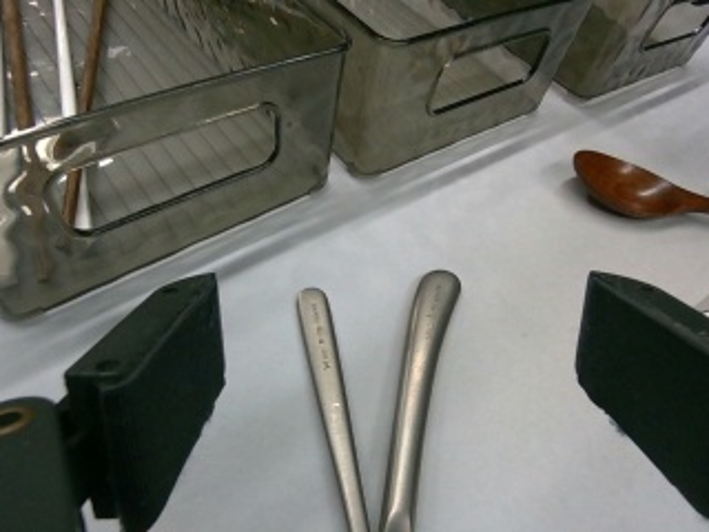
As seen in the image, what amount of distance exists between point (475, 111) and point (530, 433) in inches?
6.64

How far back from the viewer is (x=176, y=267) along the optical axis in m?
0.20

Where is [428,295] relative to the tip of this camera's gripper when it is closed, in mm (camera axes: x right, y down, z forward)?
(21, 5, 95)

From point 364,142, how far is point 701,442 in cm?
19.0

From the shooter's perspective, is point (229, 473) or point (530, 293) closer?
point (229, 473)

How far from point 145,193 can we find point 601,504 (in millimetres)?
226

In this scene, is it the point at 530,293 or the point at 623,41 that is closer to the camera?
the point at 530,293

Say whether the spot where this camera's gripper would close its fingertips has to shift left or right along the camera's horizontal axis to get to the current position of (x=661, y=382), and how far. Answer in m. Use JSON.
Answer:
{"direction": "right", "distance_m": 0.037}

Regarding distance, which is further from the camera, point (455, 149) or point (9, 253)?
point (455, 149)

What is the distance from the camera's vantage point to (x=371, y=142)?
0.23 meters

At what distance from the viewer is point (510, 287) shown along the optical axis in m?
0.22

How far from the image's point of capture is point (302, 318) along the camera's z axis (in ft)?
0.64

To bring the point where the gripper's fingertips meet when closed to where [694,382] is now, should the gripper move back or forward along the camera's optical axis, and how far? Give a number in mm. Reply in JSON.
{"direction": "back", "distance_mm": 44}

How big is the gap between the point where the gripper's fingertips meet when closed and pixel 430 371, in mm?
84

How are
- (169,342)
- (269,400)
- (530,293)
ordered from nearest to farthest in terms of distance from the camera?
(169,342), (269,400), (530,293)

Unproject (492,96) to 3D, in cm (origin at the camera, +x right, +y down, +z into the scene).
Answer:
(7.6, -9.3, 26.1)

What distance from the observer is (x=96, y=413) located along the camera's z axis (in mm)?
63

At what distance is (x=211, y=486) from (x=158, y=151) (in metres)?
0.16

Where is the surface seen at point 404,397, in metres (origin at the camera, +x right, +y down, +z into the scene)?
(0.019, 0.050, 0.181)

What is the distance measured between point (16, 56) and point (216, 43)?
10.6 centimetres

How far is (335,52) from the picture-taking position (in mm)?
179

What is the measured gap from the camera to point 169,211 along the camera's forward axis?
0.18m

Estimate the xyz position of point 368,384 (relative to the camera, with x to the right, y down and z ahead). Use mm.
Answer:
(6, 46, 185)

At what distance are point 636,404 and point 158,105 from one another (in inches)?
5.90

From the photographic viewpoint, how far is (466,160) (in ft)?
0.89

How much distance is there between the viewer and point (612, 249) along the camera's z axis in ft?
0.81

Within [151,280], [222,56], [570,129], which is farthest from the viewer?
[570,129]
